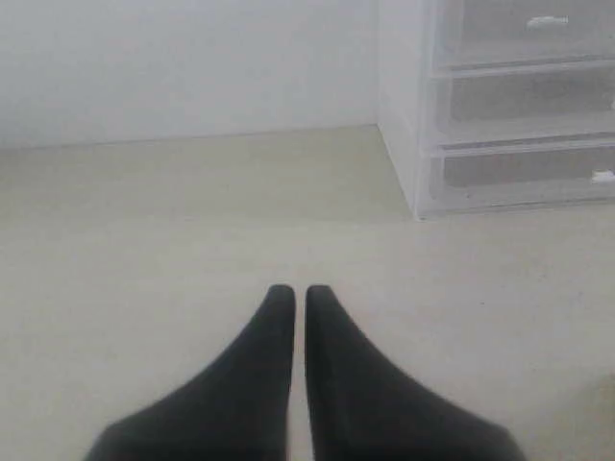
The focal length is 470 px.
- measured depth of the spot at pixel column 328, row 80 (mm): 656
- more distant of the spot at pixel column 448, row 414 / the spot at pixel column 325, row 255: spot at pixel column 325, row 255
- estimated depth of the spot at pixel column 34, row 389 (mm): 344
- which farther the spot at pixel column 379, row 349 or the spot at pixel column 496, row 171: spot at pixel column 496, row 171
